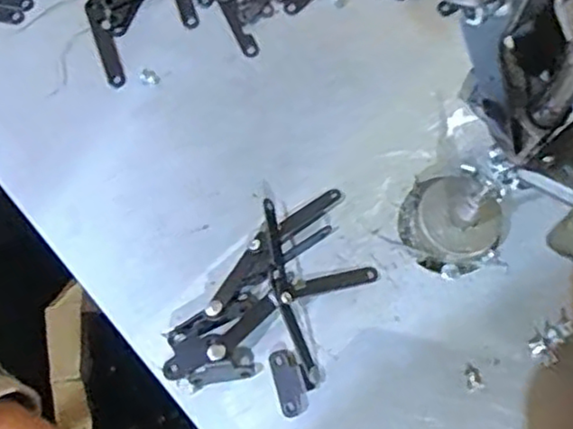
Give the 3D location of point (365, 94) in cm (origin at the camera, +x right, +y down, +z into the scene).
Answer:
(4.1, -6.2, 34.4)

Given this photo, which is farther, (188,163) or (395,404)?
(188,163)

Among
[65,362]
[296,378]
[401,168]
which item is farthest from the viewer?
[65,362]

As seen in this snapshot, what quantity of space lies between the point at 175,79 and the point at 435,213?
0.150 metres

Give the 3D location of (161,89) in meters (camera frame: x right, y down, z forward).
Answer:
(-0.064, -0.064, 0.349)

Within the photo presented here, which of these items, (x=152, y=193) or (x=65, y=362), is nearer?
(x=152, y=193)

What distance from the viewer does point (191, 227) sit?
33.0 centimetres

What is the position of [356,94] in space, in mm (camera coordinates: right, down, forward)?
(36, -62, 344)

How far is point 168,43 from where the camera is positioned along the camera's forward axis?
35.6 cm

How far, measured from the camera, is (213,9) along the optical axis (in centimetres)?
36.1

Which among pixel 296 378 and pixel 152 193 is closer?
pixel 296 378

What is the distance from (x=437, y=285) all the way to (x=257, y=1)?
17.8 centimetres

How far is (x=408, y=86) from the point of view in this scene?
344 mm

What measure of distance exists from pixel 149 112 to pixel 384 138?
0.397 feet

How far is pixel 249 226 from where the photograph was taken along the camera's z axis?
32.6cm

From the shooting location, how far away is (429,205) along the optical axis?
314 mm

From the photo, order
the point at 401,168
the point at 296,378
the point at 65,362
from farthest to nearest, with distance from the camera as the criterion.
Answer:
the point at 65,362, the point at 401,168, the point at 296,378

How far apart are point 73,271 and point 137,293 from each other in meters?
0.033

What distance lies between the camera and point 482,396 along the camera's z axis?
0.299 m

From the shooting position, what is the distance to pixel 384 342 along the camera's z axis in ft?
1.011

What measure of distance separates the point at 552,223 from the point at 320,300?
0.394 feet

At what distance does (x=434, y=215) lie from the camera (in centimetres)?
31.3

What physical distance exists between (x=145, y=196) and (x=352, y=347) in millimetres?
125
